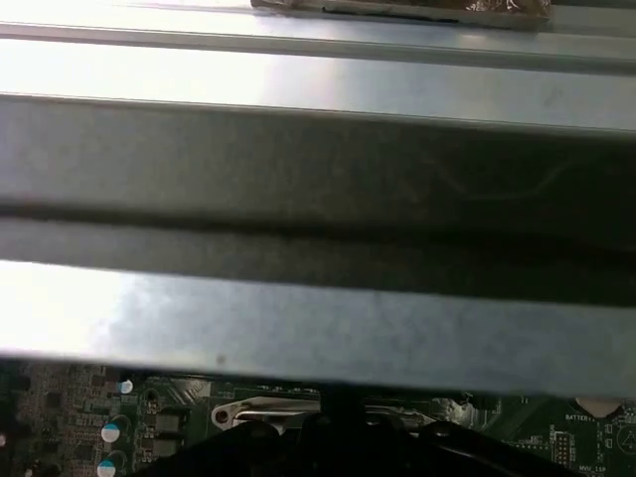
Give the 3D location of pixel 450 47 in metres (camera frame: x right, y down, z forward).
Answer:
(0.073, -0.108, 0.214)

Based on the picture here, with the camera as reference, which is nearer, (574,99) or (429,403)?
(429,403)

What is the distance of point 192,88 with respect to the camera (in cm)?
21.2

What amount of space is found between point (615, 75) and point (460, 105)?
0.086 metres

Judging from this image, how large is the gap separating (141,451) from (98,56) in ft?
0.666

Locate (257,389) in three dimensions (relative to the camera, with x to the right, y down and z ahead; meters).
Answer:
(-0.027, 0.065, 0.174)

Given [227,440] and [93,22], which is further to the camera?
[93,22]

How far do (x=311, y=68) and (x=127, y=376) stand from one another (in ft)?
0.587

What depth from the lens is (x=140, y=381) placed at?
6.84 inches

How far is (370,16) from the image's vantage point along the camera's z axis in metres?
0.218

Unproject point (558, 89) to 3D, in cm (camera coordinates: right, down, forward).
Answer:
(13.0, -8.3, 21.0)

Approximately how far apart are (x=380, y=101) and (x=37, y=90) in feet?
0.599

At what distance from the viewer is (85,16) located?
0.697ft

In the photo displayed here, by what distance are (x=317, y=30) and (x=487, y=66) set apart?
0.315 feet

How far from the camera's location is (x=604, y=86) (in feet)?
0.687

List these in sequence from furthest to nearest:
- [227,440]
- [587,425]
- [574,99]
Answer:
[574,99], [587,425], [227,440]

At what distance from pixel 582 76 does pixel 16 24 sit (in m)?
0.308

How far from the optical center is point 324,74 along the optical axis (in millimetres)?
213

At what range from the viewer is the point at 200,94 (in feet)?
0.692

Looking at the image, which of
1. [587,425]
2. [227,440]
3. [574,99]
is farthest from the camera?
[574,99]

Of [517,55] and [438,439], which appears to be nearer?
[438,439]

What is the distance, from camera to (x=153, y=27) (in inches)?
8.37

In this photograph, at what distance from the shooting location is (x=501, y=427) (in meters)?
0.173
